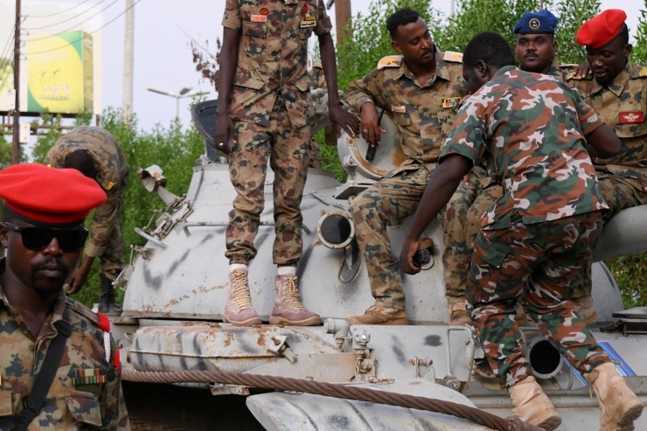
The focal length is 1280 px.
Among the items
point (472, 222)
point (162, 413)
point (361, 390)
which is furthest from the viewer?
point (162, 413)

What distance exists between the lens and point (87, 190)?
152 inches

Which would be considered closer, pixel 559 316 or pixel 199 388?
pixel 559 316

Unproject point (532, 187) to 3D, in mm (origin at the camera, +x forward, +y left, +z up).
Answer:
(5560, -912, 122)

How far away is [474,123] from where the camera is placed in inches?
225

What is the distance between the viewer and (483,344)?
5683 mm

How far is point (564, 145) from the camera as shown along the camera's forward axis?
18.4 ft

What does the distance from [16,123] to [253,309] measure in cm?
2375

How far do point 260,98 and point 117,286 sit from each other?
2.45 metres

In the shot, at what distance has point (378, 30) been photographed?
59.1ft

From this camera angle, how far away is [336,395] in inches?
208

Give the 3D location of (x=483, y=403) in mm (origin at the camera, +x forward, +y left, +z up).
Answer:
(5830, -731, -862)

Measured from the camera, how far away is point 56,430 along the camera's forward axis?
3.59 meters

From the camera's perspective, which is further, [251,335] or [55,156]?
[55,156]

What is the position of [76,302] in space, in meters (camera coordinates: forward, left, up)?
(4.01, 0.77, -0.27)

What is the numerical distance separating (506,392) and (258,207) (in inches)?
66.3

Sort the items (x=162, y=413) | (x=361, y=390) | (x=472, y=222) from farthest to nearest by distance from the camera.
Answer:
(x=162, y=413), (x=472, y=222), (x=361, y=390)

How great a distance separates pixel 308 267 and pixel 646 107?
2039 mm

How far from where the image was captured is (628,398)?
17.1 ft

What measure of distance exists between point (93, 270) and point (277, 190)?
1820 cm

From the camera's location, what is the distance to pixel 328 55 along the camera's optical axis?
7.17m

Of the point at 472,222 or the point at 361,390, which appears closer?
the point at 361,390

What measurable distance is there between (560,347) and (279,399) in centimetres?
126
